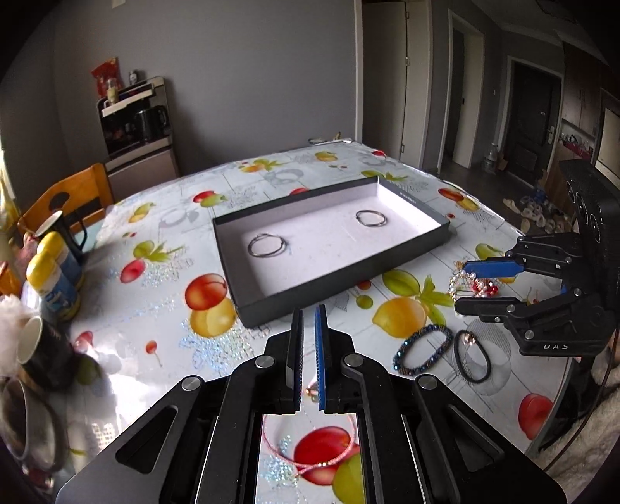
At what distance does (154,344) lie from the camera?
21.1 centimetres

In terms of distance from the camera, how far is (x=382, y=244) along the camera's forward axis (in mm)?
317

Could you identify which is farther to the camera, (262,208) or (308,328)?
(262,208)

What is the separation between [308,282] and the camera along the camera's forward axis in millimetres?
222

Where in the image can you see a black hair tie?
(473, 357)

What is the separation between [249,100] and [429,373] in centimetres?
151.2

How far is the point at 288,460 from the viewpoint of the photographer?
5.29 inches

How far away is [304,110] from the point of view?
1369mm

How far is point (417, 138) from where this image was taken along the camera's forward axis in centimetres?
204.9

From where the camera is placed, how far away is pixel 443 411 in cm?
5.1

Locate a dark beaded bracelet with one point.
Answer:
[422, 348]

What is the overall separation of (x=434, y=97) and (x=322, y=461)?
2636 mm

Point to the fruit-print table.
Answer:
[162,280]

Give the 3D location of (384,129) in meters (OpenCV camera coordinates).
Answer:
(0.766, -1.308, 2.121)

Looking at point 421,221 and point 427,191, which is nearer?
point 421,221

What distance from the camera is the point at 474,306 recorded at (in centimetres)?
14.9

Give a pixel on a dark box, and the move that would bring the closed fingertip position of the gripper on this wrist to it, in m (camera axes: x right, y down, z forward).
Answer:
[340, 280], offset (0.032, -0.010, 0.115)

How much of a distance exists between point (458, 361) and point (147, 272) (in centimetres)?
41.3

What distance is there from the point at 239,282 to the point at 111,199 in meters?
0.582

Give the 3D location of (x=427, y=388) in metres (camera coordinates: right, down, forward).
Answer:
(0.037, 0.042, 0.061)
